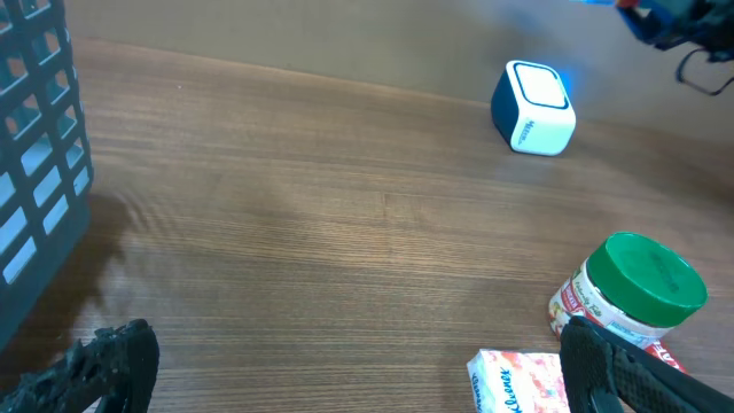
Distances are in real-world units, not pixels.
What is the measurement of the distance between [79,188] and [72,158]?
25mm

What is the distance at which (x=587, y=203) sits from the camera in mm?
458

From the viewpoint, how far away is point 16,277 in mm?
205

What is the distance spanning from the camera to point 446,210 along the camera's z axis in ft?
1.283

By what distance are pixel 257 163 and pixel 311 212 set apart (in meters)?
0.090

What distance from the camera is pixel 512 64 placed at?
53.6 centimetres

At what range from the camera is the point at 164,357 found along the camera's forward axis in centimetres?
22.7

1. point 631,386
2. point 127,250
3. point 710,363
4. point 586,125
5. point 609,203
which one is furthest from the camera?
point 586,125

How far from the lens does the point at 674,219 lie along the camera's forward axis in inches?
18.44

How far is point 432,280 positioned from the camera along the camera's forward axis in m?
0.317

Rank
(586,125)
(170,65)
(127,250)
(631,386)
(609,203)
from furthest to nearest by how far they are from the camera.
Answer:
1. (586,125)
2. (170,65)
3. (609,203)
4. (127,250)
5. (631,386)

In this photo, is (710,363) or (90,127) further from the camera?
(90,127)

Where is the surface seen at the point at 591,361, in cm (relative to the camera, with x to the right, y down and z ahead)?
(4.9, 3.4, 8.2)

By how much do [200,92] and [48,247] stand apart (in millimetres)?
297

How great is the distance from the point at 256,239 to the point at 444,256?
16.7 centimetres

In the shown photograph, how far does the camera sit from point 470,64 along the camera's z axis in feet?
1.947

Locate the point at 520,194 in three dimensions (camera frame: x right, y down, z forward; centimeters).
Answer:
(18.0, -1.6, 44.1)

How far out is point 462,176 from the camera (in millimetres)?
447

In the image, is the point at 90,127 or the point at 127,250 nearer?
the point at 127,250

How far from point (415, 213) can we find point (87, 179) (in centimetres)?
27.6

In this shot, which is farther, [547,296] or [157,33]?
[157,33]

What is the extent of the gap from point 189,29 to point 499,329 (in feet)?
1.837

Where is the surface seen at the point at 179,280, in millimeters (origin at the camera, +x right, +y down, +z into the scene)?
(-137, 53, 269)
